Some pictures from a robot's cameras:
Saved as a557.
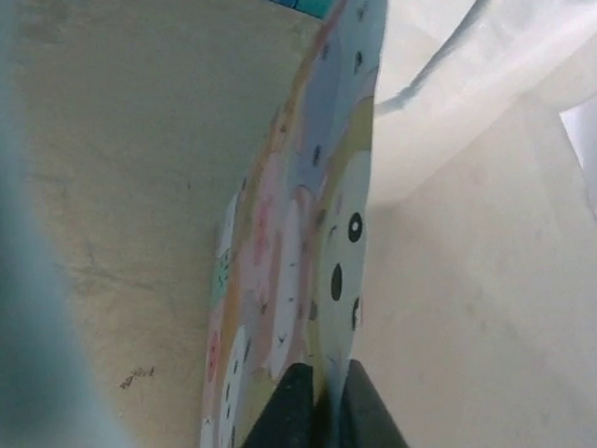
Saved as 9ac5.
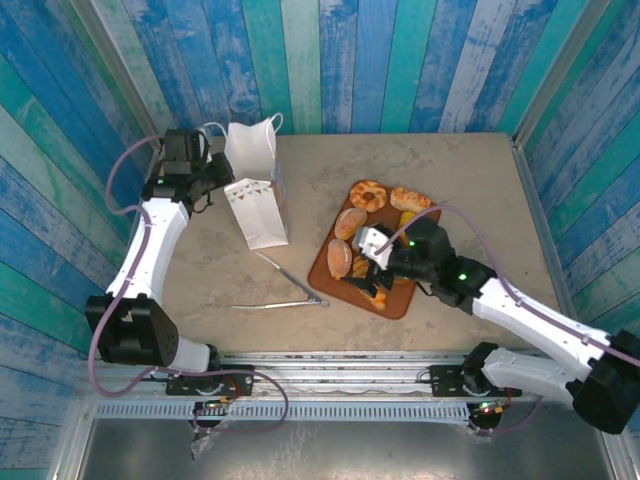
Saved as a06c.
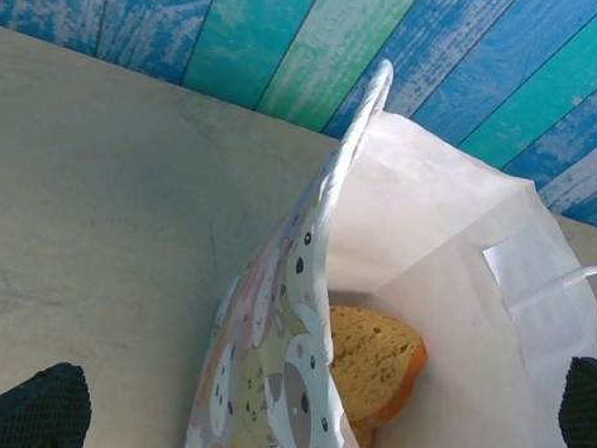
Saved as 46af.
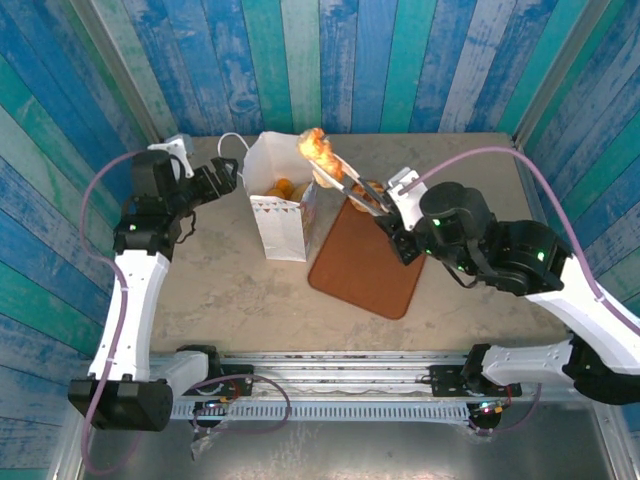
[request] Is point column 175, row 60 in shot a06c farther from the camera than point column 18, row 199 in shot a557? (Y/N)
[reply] Y.
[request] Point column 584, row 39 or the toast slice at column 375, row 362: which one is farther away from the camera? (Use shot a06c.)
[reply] Point column 584, row 39.
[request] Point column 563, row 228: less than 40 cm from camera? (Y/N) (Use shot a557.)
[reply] Y.
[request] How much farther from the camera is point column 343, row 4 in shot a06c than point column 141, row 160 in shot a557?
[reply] 14.9 cm.
